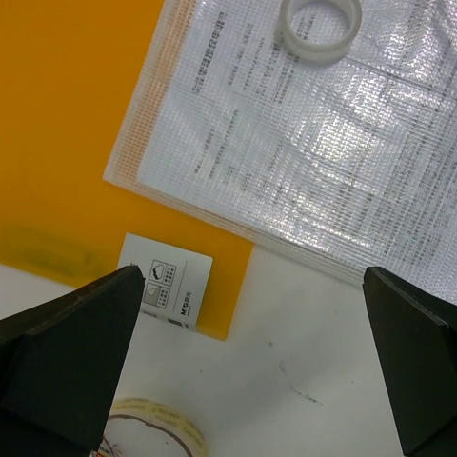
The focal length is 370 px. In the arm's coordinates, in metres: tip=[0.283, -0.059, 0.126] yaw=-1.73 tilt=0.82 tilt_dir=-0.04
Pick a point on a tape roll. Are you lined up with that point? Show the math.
Tape roll: at (144, 427)
Going straight down, the gripper lands at: (280, 243)
Offset right in the image ≈ -0.109 m
Offset up in the image ≈ -0.147 m
Image right, in the arm's axes = (cos(yaw), sin(yaw)) = (cos(-1.73), sin(-1.73)) = (-0.159, -0.987)
Image up, in the arm's axes = (-sin(yaw), cos(yaw)) = (0.987, -0.159)
Move = offset right · image right + offset up · image up = -0.109 · (-0.159, -0.987) + (-0.147) · (0.987, -0.159) = (-0.128, 0.131) m
New position = tip + move = (0.283, -0.059) + (-0.128, 0.131) = (0.155, 0.072) m
Distance to move = √((-0.128)² + 0.131²) = 0.183 m
Lined up (within 0.02 m)? 0.183 ≥ 0.02, so no
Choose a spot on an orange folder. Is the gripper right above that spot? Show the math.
Orange folder: at (49, 69)
Going straight down, the gripper lands at: (280, 243)
Offset right in the image ≈ -0.177 m
Offset up in the image ≈ 0.134 m
Image right, in the arm's axes = (cos(yaw), sin(yaw)) = (cos(-1.73), sin(-1.73)) = (-0.159, -0.987)
Image up, in the arm's axes = (-sin(yaw), cos(yaw)) = (0.987, -0.159)
Move = offset right · image right + offset up · image up = -0.177 · (-0.159, -0.987) + 0.134 · (0.987, -0.159) = (0.160, 0.153) m
New position = tip + move = (0.283, -0.059) + (0.160, 0.153) = (0.443, 0.094) m
Distance to move = √(0.160² + 0.153²) = 0.221 m
Lined up (within 0.02 m)? 0.221 ≥ 0.02, so no
